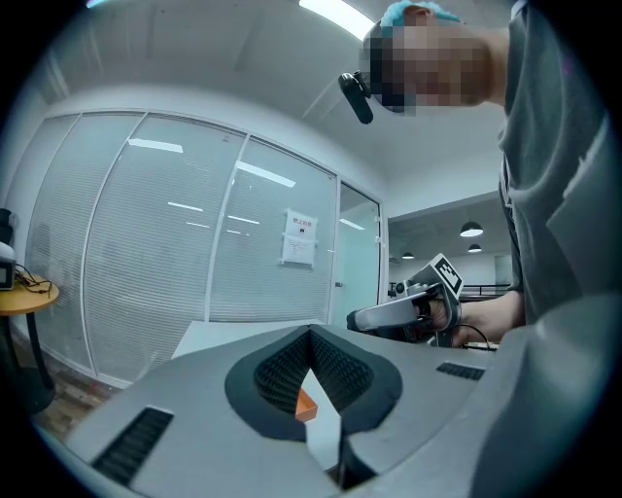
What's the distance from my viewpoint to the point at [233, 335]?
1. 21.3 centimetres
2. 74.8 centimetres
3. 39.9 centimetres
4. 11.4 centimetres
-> 2
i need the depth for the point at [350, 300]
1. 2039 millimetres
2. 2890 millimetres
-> 1
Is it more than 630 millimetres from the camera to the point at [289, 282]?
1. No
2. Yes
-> 2
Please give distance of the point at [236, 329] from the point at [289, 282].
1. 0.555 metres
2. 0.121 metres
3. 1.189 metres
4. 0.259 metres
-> 1
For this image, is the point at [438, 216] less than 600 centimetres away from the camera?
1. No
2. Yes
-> 2
